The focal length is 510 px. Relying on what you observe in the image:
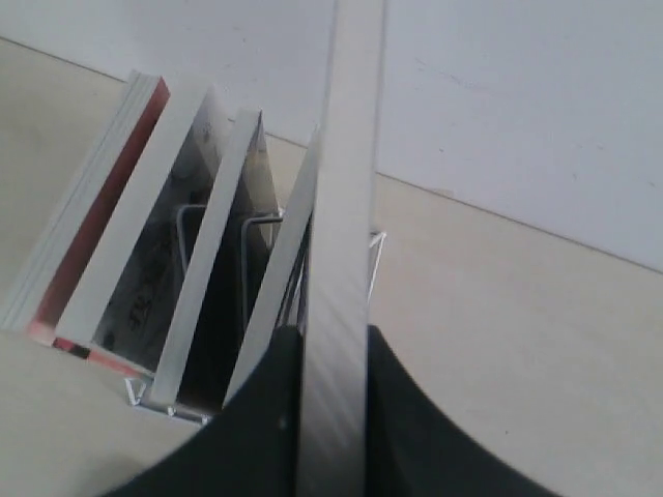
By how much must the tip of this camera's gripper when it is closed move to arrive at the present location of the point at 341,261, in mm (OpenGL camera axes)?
(3, 25, 27)

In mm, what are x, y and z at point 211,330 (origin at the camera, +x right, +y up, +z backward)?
(-57, -50, -246)

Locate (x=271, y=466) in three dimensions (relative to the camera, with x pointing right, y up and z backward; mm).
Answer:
(-7, -31, -66)

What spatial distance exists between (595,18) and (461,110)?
0.111 meters

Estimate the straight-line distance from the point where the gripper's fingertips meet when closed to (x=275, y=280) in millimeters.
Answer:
109

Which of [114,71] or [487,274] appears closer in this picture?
[487,274]

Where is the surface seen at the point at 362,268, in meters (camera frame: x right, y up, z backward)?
(0.006, -0.008, -0.094)

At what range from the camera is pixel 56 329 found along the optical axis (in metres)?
0.218

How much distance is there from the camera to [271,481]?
2.44 inches

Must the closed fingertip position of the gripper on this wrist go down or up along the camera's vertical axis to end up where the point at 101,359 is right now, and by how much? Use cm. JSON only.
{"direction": "down", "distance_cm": 4.3}

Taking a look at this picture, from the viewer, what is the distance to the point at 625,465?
371 millimetres

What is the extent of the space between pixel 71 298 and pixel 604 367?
14.89 inches

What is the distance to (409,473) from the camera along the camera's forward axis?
6.4cm

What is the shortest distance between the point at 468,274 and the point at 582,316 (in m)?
0.094

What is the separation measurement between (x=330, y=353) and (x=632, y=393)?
1.292ft

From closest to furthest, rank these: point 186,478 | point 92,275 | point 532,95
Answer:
point 186,478 → point 92,275 → point 532,95

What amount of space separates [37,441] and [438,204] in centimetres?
37.9

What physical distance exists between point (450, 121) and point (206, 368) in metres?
0.243

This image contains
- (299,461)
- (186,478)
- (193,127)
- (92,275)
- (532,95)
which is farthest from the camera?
(532,95)

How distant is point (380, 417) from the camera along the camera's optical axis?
0.080m

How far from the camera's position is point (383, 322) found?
423 mm

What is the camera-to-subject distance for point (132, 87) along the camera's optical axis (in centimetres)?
27.4

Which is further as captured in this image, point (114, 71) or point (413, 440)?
point (114, 71)

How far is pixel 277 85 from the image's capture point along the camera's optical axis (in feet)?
1.406

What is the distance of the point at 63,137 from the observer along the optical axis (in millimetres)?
511

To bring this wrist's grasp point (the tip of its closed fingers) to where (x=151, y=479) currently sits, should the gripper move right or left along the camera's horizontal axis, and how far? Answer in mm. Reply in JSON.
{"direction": "left", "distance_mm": 21}

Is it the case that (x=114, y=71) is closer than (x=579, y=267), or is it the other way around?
(x=579, y=267)
